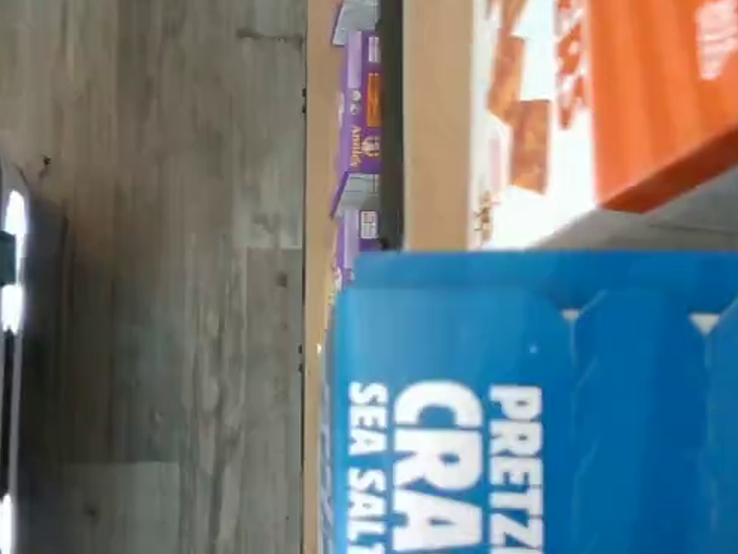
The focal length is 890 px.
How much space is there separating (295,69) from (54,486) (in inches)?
22.21

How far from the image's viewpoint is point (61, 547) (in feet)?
3.227

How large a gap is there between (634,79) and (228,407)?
2.900ft

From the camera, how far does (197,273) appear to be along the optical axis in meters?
1.050

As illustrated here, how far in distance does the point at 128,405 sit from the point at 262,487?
0.587ft

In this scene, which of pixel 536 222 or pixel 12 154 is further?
pixel 12 154

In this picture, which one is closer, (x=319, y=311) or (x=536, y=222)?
(x=536, y=222)

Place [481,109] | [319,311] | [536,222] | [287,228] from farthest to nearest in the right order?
[287,228], [319,311], [481,109], [536,222]

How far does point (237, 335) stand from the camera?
3.428 ft

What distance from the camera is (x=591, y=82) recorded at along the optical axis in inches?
8.72

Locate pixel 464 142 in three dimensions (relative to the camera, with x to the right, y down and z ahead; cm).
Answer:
(3.8, -5.3, 35.6)

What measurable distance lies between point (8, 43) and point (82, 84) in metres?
0.099

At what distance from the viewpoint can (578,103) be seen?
23.0 centimetres

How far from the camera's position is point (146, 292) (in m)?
1.038

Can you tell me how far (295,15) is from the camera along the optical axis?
111.6cm

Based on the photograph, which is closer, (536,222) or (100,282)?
(536,222)

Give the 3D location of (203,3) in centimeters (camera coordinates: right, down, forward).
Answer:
(-20.4, -33.6, 110.1)

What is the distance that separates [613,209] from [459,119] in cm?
14.9

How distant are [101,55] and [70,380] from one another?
0.388m

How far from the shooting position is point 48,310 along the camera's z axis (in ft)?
3.346

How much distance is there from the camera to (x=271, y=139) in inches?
42.81

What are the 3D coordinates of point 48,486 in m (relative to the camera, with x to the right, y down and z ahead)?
(-0.356, 0.232, 0.991)

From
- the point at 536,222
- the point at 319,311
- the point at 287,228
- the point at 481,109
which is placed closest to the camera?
the point at 536,222
